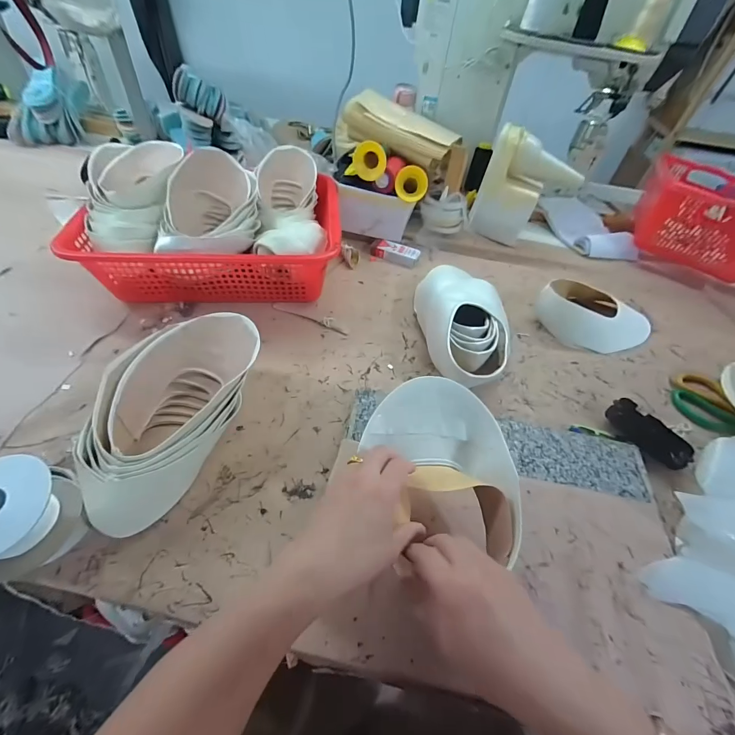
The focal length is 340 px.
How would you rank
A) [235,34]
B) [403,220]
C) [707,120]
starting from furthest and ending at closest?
[235,34], [707,120], [403,220]

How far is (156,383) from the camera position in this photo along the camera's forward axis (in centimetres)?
43.8

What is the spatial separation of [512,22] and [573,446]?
2.662ft

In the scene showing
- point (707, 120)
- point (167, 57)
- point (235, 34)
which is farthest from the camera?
point (235, 34)

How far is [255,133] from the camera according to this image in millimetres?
659

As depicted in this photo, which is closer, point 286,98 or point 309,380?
point 309,380

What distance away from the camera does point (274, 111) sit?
232.9cm

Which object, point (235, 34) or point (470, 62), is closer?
point (470, 62)

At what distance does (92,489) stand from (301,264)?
38.9 cm

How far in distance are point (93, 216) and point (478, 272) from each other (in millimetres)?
693

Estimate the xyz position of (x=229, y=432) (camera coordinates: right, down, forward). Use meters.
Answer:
(-0.183, 0.086, 0.453)

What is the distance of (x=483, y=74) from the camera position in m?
0.747

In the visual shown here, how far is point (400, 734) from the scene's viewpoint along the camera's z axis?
422 millimetres

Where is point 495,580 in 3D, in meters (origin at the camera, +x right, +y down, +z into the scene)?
(0.095, 0.158, 0.254)

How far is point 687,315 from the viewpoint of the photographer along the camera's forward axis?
680 millimetres

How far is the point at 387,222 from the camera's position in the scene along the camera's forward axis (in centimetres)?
72.4

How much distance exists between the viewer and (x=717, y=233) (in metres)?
0.646

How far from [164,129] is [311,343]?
81.4 centimetres

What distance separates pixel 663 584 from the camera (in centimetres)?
36.2

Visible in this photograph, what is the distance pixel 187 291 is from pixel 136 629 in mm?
613

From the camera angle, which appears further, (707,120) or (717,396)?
(707,120)

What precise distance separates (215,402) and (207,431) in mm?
36

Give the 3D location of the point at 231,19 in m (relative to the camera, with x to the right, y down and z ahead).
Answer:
(-0.760, -1.947, 1.912)
